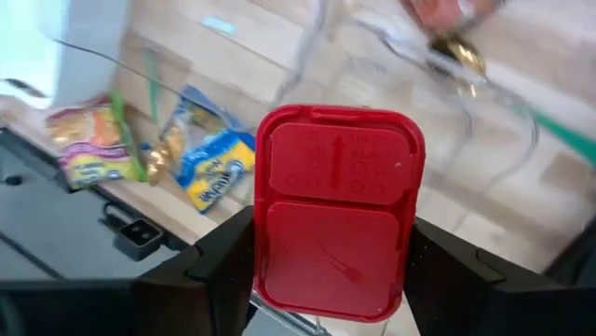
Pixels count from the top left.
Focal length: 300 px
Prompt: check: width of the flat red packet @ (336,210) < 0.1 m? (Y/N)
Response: Y.

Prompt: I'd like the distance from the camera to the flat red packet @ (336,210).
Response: 8.8 cm.

